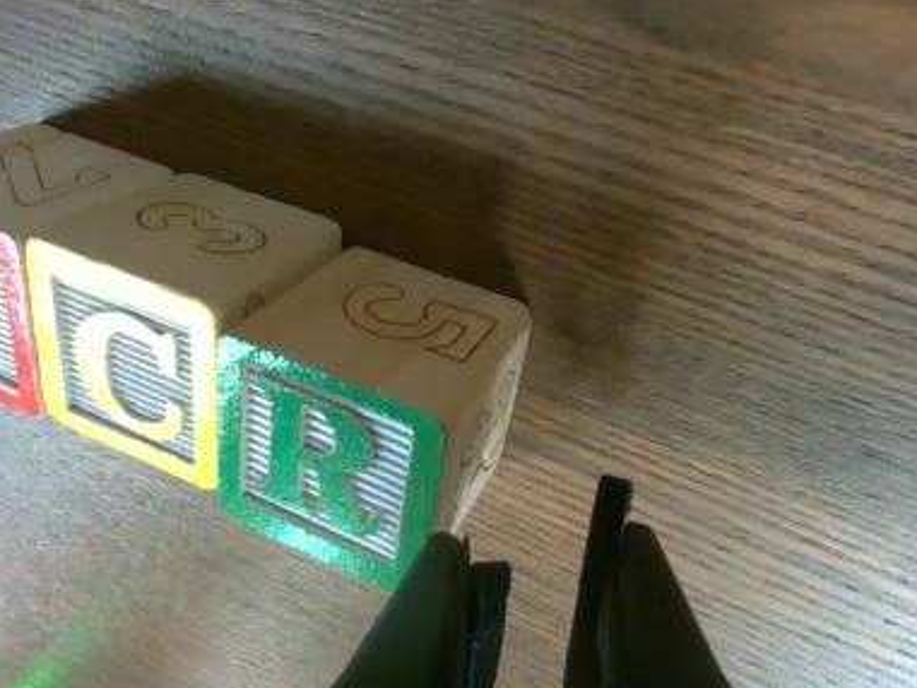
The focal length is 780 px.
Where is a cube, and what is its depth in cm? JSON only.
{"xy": [155, 268], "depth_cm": 9.6}
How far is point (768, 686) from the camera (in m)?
0.122
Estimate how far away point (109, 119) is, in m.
0.123
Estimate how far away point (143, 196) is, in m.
0.111
